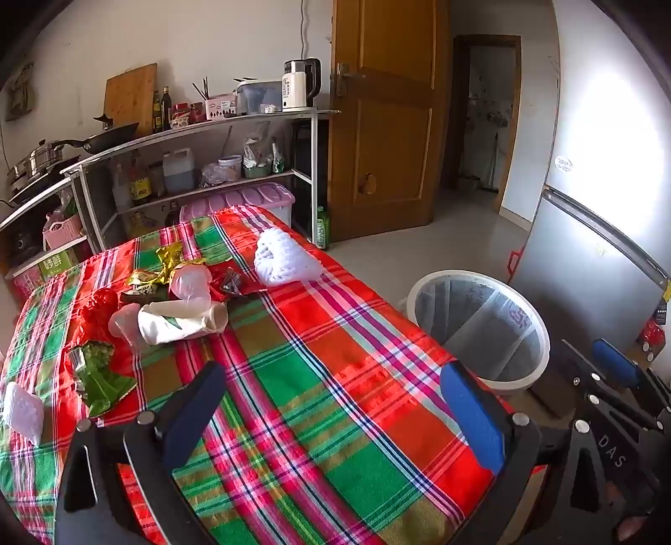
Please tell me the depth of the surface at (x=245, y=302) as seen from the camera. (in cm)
27.2 cm
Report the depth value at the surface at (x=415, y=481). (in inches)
5.2 in
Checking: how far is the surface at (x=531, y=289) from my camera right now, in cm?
62.3 cm
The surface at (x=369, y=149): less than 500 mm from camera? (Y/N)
N
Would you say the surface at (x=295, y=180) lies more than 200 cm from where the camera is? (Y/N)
N
